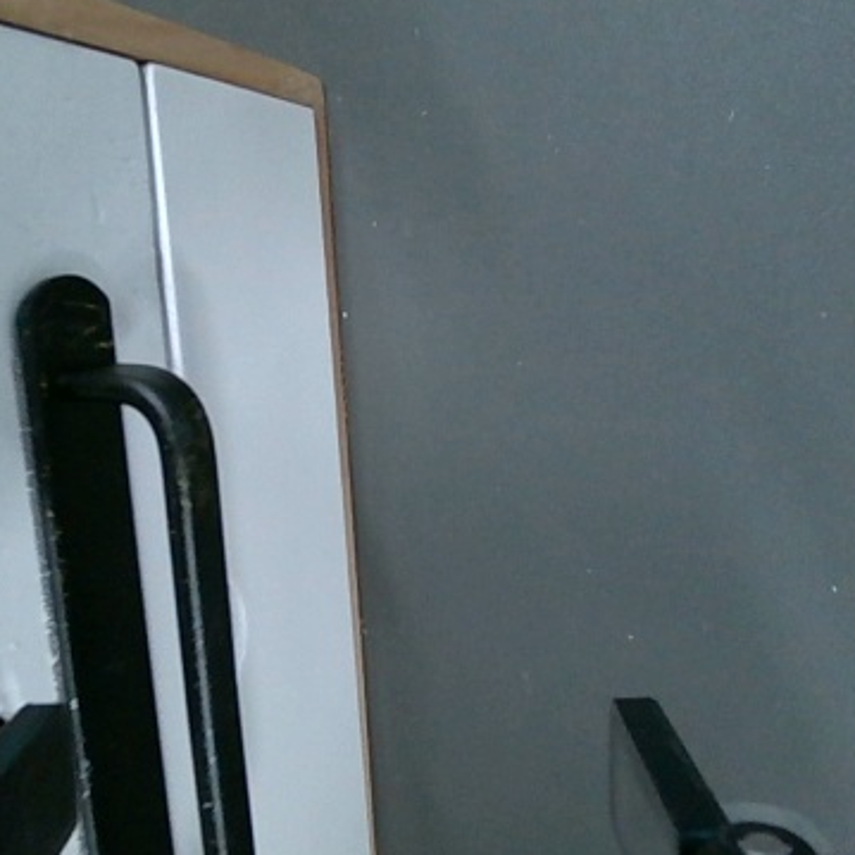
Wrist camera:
Please say whether the black handle seen at column 122, row 639 lies to the right of the robot's hand. Answer yes or no.
=> no
how far up or down should you move the gripper, in its own frame, to line up on the black handle seen at column 122, row 639? Use inches. Digits only. Positive means up.
=> +0.1
Tell me how much farther the gripper must advance to line up with the black handle seen at column 122, row 639. Use inches. Digits only.
=> 2.3
